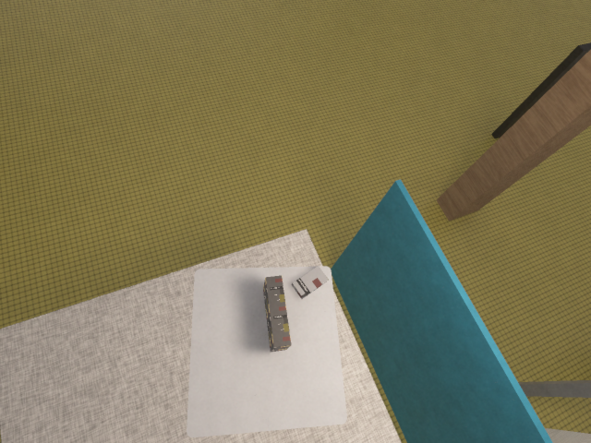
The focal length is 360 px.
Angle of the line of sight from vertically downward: 26 degrees
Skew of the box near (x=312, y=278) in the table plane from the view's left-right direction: 36 degrees
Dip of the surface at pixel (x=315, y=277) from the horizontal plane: 0 degrees
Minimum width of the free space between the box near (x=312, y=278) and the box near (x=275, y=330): 0.043 m
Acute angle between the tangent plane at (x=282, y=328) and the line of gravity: 90 degrees
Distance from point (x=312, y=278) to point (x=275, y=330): 0.240 m
